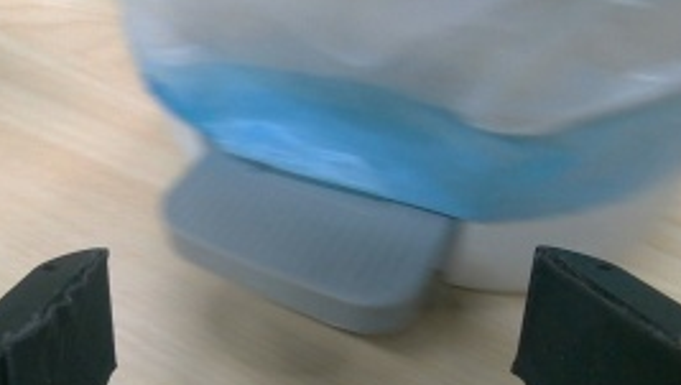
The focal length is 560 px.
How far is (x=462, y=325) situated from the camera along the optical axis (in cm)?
15.3

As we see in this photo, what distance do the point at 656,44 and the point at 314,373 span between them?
10.0 cm

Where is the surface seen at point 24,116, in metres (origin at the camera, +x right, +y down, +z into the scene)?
(-0.127, -0.031, 0.211)

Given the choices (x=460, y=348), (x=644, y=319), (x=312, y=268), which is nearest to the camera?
(x=644, y=319)

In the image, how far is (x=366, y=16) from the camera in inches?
4.13

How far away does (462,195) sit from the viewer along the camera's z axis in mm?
128

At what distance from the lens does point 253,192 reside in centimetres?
13.9

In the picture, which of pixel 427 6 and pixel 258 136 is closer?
pixel 427 6

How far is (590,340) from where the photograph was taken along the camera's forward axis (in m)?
0.081

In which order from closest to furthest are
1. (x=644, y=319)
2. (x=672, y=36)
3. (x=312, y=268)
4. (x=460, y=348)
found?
1. (x=644, y=319)
2. (x=672, y=36)
3. (x=312, y=268)
4. (x=460, y=348)

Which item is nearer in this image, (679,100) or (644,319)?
(644,319)

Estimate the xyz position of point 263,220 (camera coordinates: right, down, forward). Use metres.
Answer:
(-0.019, 0.007, 0.133)

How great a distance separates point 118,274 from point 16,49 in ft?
0.492

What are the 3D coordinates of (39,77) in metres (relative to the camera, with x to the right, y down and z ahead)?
(-0.131, -0.050, 0.230)

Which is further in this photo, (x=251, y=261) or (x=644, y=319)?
(x=251, y=261)

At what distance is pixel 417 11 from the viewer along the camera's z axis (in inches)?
4.00

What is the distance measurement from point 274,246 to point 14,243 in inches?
3.84

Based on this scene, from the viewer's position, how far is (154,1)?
0.400 ft

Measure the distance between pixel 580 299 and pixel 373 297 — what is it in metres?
0.045

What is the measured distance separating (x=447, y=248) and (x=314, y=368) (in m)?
0.046

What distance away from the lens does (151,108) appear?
0.216 metres

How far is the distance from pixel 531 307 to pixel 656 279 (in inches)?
3.65

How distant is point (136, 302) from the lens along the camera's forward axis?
0.502 feet
